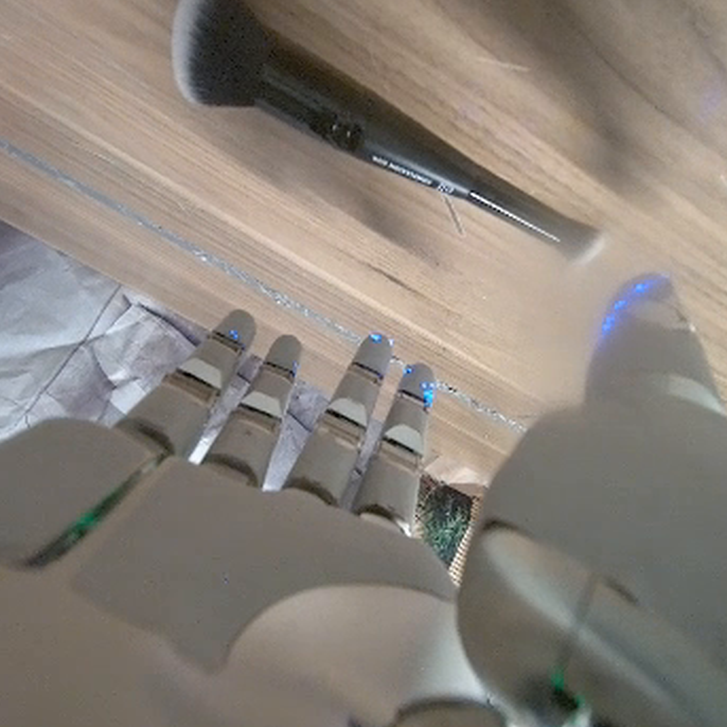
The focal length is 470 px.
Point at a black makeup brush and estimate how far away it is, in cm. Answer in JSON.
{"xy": [238, 66], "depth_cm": 15.1}
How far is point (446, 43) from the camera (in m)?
0.126
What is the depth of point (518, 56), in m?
0.120
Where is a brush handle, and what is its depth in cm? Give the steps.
Location: (310, 96)
Edge pixels: (264, 70), (586, 254)
Size in the image = √((586 − 264)² + (254 − 70)²) = 371 px
True size ≈ 12.8 cm
Depth = focal length × true size / size in the image = 470 × 12.8 / 371 = 16.2 cm
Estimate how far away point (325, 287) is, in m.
0.309
